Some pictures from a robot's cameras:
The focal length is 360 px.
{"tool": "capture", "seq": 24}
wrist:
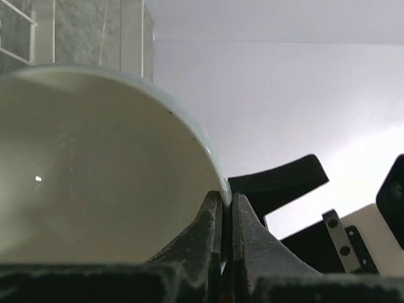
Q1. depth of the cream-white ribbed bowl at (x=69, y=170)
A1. About 18.7 cm

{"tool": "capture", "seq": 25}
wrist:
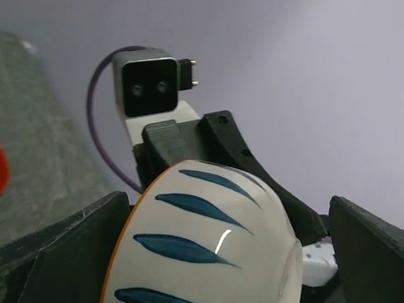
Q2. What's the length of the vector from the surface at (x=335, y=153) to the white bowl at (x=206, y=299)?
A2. About 74.2 cm

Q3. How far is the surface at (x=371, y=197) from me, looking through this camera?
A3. About 77.7 cm

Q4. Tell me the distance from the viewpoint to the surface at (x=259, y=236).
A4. About 12.4 cm

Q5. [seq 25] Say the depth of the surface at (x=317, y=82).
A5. About 78.4 cm

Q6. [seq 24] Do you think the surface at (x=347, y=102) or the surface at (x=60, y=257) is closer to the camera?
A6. The surface at (x=60, y=257)

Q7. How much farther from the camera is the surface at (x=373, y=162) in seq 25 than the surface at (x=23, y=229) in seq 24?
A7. 59.1 cm

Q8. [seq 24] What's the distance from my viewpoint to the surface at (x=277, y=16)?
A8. About 77.4 cm

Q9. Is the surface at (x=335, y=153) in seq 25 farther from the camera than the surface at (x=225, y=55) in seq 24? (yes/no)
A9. No

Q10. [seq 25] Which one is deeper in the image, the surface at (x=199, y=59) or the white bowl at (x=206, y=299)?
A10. The surface at (x=199, y=59)

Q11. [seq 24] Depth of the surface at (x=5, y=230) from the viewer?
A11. About 17.1 cm

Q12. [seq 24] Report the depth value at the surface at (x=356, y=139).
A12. About 89.4 cm

